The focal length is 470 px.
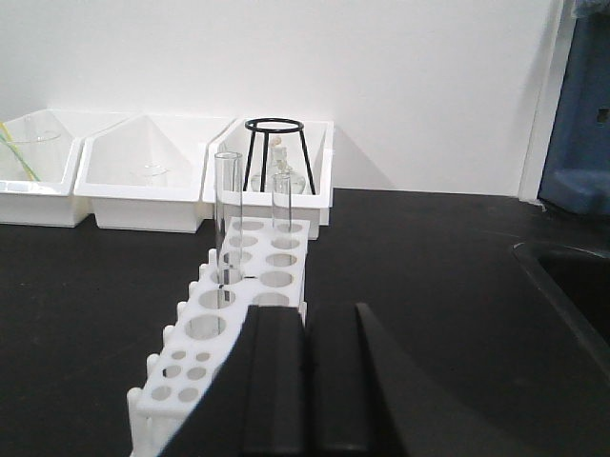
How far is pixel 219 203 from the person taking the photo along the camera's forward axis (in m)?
0.304

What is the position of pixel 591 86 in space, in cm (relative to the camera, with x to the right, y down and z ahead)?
(41.4, -18.4, 68.7)

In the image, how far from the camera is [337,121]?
76.0cm

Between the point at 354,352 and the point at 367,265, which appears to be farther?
the point at 367,265

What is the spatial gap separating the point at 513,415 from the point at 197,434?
13.31 inches

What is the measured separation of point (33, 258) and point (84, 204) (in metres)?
0.113

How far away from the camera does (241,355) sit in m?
0.091

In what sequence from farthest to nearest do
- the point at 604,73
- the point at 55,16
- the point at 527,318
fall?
the point at 55,16, the point at 604,73, the point at 527,318

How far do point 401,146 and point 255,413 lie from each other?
0.727 meters

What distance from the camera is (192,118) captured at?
2.503 feet

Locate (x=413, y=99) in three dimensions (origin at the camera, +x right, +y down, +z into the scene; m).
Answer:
(0.170, -0.178, 0.739)

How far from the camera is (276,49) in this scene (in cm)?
72.4

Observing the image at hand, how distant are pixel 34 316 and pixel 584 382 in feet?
1.551

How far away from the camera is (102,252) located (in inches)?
21.89

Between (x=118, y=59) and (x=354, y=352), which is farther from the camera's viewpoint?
(x=118, y=59)

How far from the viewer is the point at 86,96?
2.527ft

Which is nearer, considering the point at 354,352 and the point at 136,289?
the point at 354,352

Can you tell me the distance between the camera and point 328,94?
74.5cm

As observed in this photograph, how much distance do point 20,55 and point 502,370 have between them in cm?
80.3

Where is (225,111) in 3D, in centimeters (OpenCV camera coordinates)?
(-12.7, -16.5, 76.6)

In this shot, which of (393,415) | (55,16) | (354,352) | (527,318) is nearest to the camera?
(393,415)

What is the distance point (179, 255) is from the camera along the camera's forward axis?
1.815 feet

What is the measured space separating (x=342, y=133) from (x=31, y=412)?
57.0 centimetres
